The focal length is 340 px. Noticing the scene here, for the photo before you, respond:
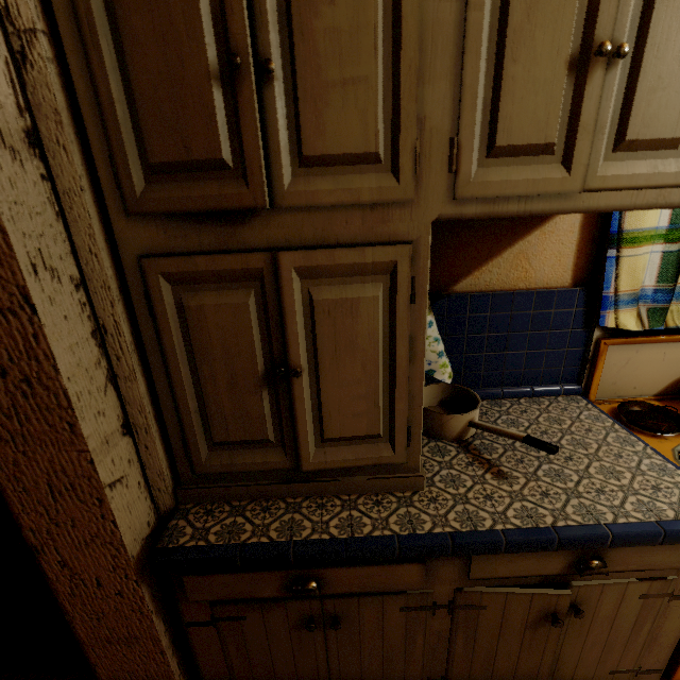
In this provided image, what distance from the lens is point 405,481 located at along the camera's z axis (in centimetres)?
96

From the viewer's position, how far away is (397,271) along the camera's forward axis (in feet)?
2.48

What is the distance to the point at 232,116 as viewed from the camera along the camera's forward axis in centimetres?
64

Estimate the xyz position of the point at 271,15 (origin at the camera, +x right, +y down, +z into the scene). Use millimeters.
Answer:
(-121, -574, 601)

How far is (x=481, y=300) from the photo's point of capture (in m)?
1.28

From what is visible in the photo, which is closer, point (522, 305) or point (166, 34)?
point (166, 34)

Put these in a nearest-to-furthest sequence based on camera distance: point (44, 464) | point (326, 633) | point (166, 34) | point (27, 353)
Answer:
1. point (166, 34)
2. point (27, 353)
3. point (44, 464)
4. point (326, 633)

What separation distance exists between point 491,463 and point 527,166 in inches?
32.7

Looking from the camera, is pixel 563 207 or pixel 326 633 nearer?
pixel 563 207

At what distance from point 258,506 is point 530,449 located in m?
0.87

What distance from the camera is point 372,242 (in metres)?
0.74

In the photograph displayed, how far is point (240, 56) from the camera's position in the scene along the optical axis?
59 centimetres

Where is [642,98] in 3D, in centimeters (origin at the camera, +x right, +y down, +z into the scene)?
(59, -47, 66)

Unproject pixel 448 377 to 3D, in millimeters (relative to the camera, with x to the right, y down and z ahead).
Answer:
(353, 122, 1104)

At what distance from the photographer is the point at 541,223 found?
48.0 inches

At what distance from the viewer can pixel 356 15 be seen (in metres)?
0.60

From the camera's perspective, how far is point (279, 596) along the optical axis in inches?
34.5

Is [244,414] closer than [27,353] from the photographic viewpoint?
No

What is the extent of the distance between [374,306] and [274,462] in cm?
51

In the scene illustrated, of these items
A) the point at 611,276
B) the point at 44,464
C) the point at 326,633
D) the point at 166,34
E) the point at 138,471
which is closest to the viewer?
the point at 166,34

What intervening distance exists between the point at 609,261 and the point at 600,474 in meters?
0.72

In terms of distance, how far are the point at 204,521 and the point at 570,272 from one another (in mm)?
1484

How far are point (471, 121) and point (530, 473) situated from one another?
950mm
